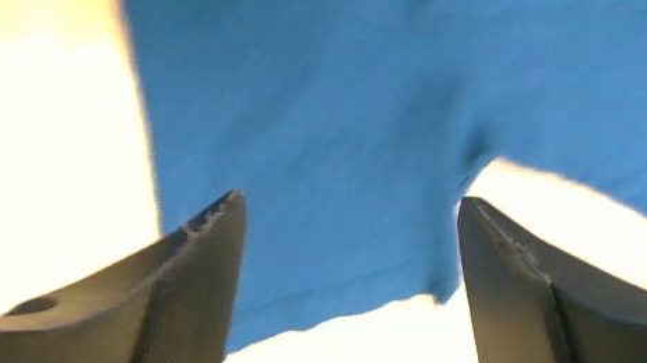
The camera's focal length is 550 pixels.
Tell me the sideways distance I'd have to cover to line up with the blue hem at [338, 272]. (in centimetres)
1 to the left
